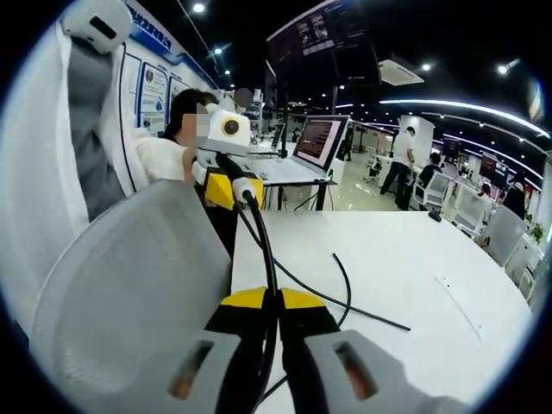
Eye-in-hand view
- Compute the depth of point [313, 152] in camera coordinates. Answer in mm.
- 730mm
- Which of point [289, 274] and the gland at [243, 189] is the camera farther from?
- point [289, 274]
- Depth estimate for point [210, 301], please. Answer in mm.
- 305mm
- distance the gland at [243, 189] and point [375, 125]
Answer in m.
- 5.906m
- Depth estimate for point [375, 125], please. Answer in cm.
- 455.9cm
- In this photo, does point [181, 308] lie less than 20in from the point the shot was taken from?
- yes
